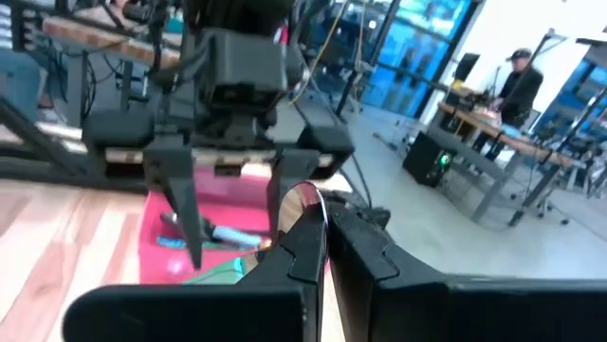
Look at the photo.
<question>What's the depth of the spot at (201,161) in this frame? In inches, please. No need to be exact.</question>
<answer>9 in</answer>
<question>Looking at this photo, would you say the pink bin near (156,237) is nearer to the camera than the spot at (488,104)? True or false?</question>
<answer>true</answer>
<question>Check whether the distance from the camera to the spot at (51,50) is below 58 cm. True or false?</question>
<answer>false</answer>
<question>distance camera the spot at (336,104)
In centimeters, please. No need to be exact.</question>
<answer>491 cm</answer>
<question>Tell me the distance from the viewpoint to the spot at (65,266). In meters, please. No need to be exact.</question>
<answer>0.34 m</answer>
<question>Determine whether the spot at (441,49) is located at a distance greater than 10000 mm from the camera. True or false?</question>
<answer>false</answer>
